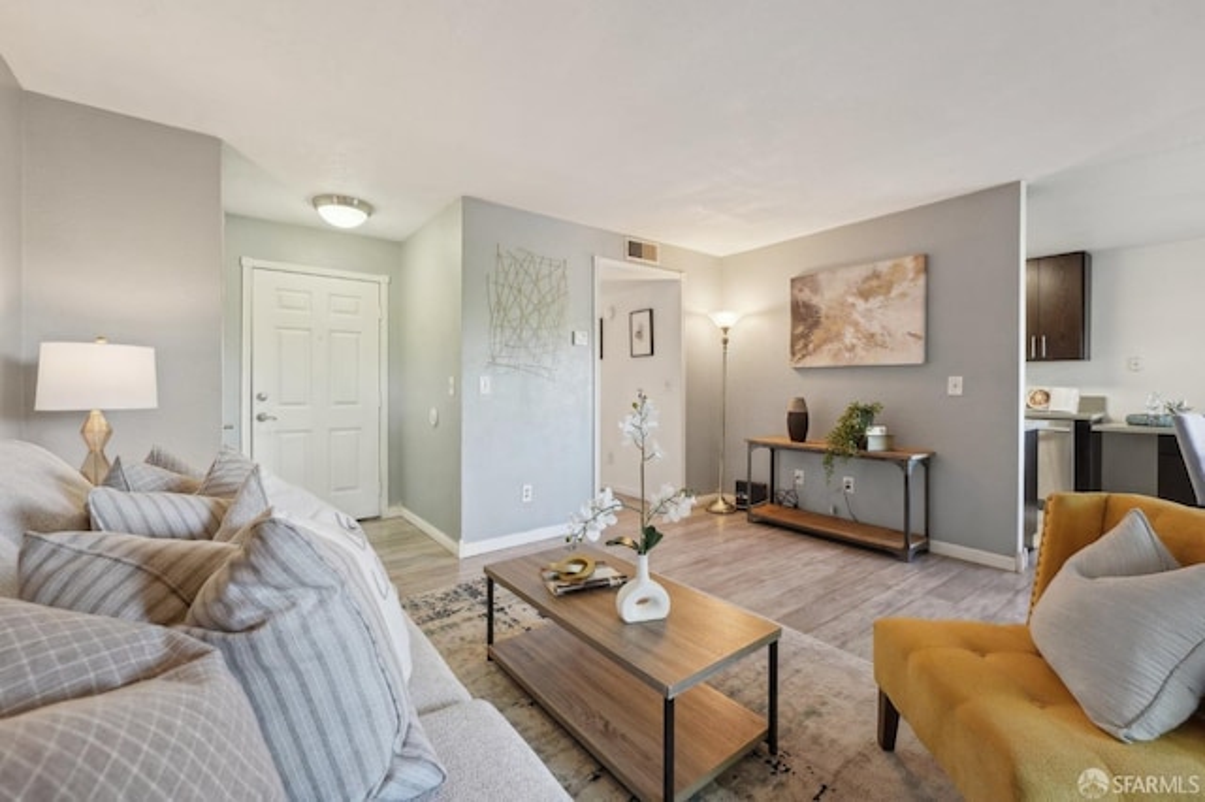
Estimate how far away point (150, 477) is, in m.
1.258
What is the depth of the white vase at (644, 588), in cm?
157.8
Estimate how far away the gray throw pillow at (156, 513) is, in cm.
99.9
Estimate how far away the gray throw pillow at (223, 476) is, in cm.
132.7
